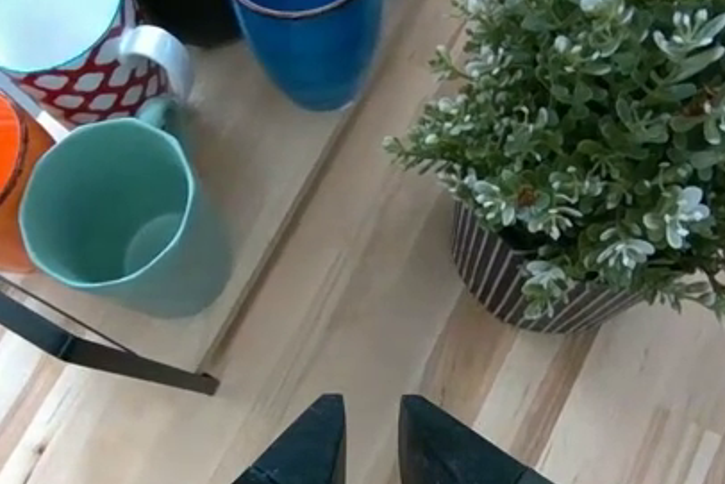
### Is the potted plant inside a full-height crop that spans from the image's left edge to the gripper?
A. no B. yes
A

### If the photo were flipped upside down, which of the red-patterned white mug at pixel <93, 63> or the teal-green mug at pixel <120, 225> would end up nearer the top edge?
A. the red-patterned white mug B. the teal-green mug
B

### If one person said the potted plant is left of the teal-green mug at pixel <120, 225> and another said the teal-green mug at pixel <120, 225> is left of the potted plant, which claim would be right, the first claim or the second claim?
A. the first claim B. the second claim
B

### To push the red-patterned white mug at pixel <93, 63> off the nearer of the photo's left and right edges, which side of it do I poke, right or left?
A. left B. right
B

### If both were the same real size, which would look smaller in the photo: the red-patterned white mug at pixel <93, 63> or the potted plant?
A. the red-patterned white mug B. the potted plant
A

### By the rule that equal-sized things look smaller with distance, which of two equal-sized objects at these positions would seem smallest, the teal-green mug at pixel <120, 225> or the potted plant?
A. the potted plant B. the teal-green mug
B

